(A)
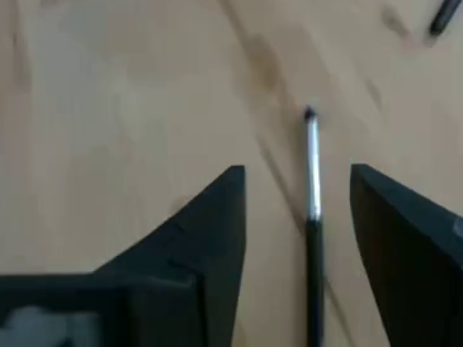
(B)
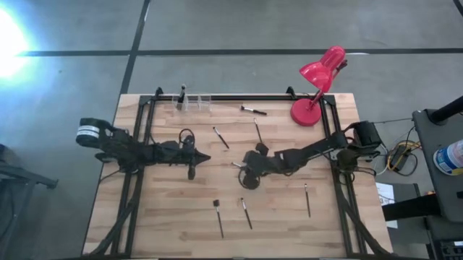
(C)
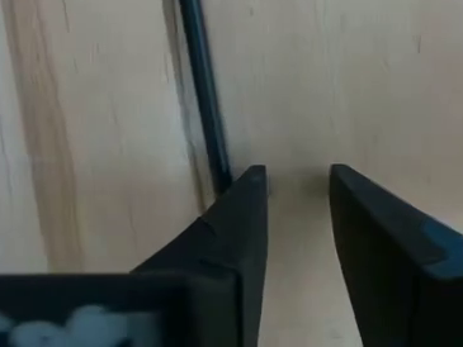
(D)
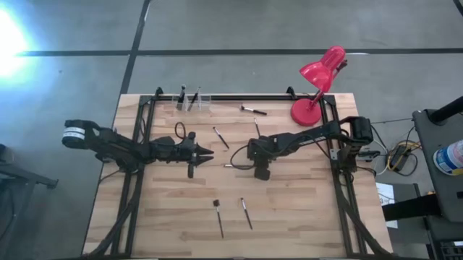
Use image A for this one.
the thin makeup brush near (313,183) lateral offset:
right by 8 millimetres
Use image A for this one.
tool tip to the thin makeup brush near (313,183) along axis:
48 millimetres
